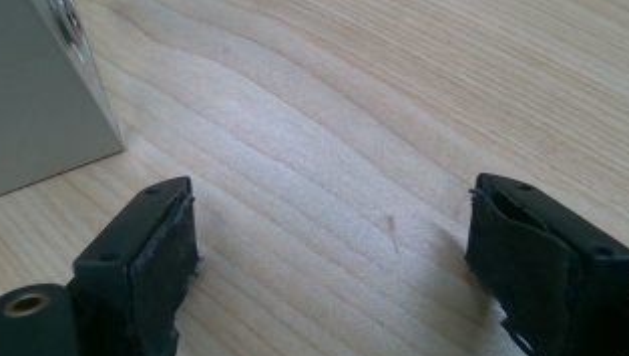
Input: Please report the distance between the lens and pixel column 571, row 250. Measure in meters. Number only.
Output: 0.065
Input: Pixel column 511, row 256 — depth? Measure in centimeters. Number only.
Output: 7.8
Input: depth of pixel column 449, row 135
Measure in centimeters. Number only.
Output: 12.7
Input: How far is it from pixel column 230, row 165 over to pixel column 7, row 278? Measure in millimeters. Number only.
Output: 60
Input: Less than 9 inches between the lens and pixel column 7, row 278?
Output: Yes.
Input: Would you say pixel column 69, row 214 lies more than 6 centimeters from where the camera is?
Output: Yes.
